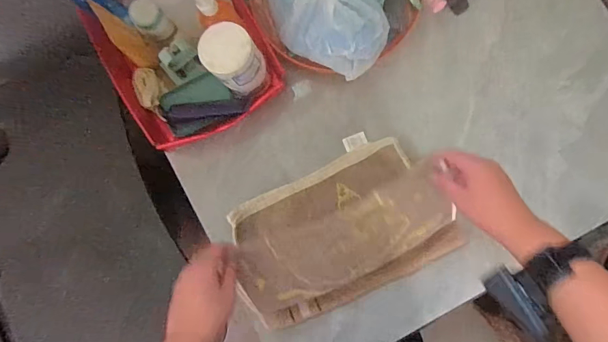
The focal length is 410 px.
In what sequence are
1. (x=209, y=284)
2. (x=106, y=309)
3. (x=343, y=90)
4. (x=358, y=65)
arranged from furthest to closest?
1. (x=106, y=309)
2. (x=343, y=90)
3. (x=358, y=65)
4. (x=209, y=284)

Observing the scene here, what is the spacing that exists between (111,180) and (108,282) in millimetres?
219

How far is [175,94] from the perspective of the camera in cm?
66.7

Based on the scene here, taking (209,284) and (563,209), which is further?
(563,209)

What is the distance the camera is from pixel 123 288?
937mm

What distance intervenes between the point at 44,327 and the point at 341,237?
626 mm

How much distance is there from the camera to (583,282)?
1.233 ft

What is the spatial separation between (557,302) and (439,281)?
27.6 cm

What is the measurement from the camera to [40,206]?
77.9 centimetres

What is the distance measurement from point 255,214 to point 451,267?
1.087ft

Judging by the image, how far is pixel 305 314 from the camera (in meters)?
0.673

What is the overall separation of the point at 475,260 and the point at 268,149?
0.395m

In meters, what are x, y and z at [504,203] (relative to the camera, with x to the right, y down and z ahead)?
(0.226, 0.036, 0.451)

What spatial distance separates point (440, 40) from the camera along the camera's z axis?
0.690 m

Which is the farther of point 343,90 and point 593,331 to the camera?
point 343,90

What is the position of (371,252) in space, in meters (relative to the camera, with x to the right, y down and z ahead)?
(0.095, 0.114, 0.574)

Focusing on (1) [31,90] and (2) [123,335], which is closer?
(1) [31,90]

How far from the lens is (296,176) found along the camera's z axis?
73.5 centimetres

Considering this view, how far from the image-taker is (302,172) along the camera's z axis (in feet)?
2.408

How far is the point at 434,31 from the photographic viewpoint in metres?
0.688

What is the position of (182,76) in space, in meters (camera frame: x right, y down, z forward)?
(-0.211, -0.166, 0.711)

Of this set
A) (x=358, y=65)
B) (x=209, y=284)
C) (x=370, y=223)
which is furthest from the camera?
(x=358, y=65)

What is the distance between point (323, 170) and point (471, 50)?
0.330m
